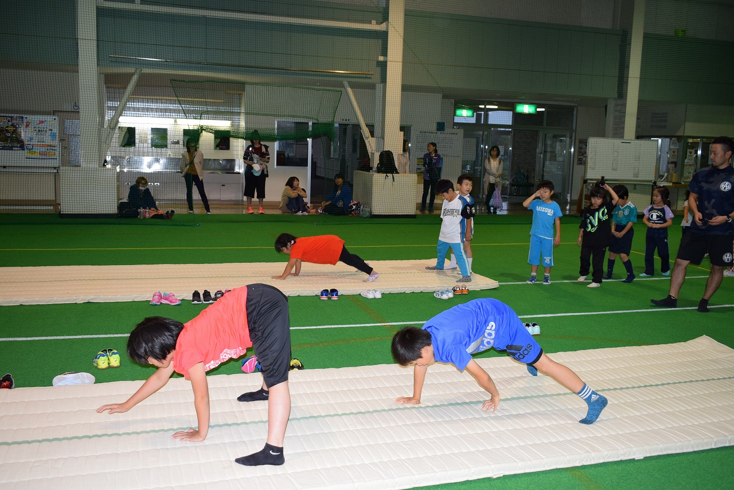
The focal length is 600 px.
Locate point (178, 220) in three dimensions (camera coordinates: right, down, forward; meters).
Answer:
(-4.41, -0.58, 13.95)

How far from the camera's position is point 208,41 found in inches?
565

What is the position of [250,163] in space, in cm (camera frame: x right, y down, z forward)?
(-304, -213, 1559)

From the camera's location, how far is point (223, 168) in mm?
18438

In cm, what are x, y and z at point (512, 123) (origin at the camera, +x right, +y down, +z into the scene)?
(509, -427, 2097)

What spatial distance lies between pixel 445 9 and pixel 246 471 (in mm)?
17174

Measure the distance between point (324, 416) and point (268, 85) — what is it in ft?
36.6

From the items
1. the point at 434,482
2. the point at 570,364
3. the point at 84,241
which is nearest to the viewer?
the point at 434,482

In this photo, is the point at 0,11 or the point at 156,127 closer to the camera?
the point at 0,11

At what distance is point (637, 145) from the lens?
17172 millimetres

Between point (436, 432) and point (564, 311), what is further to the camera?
point (564, 311)

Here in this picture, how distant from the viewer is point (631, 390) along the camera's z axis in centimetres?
454

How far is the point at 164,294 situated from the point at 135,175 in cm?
1161

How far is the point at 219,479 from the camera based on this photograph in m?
3.17

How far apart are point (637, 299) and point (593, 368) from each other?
312 centimetres

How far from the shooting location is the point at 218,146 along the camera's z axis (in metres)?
18.1

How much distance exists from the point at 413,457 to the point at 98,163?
12671 mm

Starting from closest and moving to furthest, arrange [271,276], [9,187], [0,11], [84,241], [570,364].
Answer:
[570,364] < [271,276] < [84,241] < [0,11] < [9,187]

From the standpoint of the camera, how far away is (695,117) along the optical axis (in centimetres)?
1856

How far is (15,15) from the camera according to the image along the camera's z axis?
13.3 m

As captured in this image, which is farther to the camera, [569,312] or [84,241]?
[84,241]

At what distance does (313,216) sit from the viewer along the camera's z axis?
15391mm

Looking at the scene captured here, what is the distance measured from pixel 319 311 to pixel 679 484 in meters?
4.00
